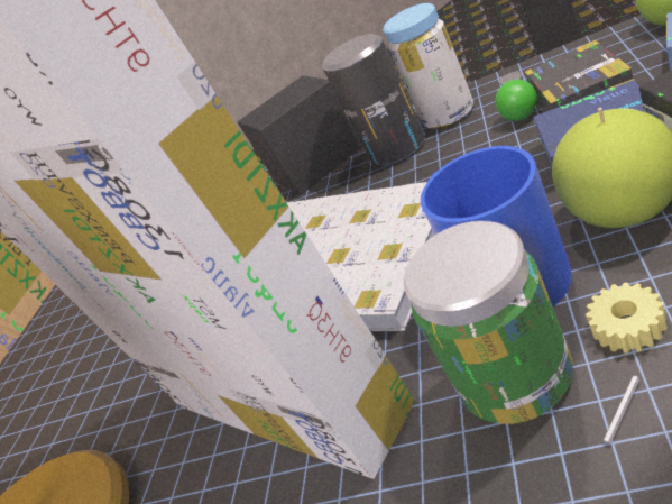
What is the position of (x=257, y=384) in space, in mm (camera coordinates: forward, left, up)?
(337, 43, -73)

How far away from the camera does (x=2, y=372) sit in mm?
683

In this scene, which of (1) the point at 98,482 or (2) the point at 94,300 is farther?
(1) the point at 98,482

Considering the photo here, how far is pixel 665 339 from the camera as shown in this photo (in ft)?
1.066

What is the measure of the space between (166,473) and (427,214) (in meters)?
0.264

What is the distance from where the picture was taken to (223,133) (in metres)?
0.262

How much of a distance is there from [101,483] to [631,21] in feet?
2.169

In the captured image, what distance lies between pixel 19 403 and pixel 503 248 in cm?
52.9

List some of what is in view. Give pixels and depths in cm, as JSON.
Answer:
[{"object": "can", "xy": [375, 99], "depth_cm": 57.6}, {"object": "box", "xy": [301, 134], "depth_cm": 64.6}]

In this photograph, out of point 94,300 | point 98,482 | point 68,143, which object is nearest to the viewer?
point 68,143

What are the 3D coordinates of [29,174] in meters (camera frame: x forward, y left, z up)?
(0.287, 0.142, 0.036)

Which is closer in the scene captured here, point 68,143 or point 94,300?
point 68,143

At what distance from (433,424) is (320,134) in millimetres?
387

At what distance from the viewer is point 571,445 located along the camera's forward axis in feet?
1.010

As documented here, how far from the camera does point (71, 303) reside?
2.413 ft

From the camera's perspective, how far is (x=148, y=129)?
0.236 metres

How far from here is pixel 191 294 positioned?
0.289 metres

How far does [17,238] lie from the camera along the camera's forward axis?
1.246 feet
